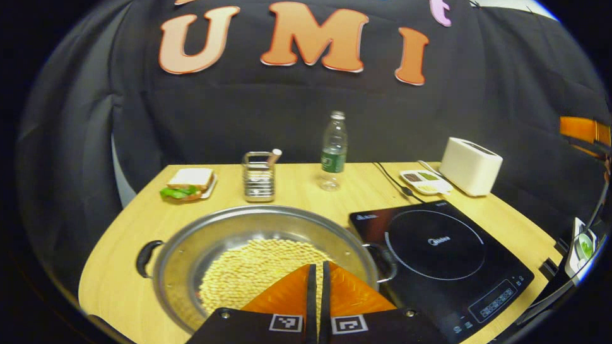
Say the depth of the sandwich plate at pixel (x=188, y=182). Measure in cm.
44.1 centimetres or so.
how far away is the steel pot at pixel (x=190, y=250) from the camera in this shot
Measure in cm.
24.3 centimetres from the camera.
What's the range from the camera to the surface at (x=293, y=99) (cm)?
Roughly 68.3 centimetres from the viewpoint.
Could you tell me how far apart the surface at (x=327, y=228) and the white toaster at pixel (x=470, y=165) really are (cm)?
Straight line: 52.4 centimetres.
Compare the depth of the black induction cooktop at pixel (x=448, y=253) and the white toaster at pixel (x=470, y=165). Which is farther?
The white toaster lies farther out.
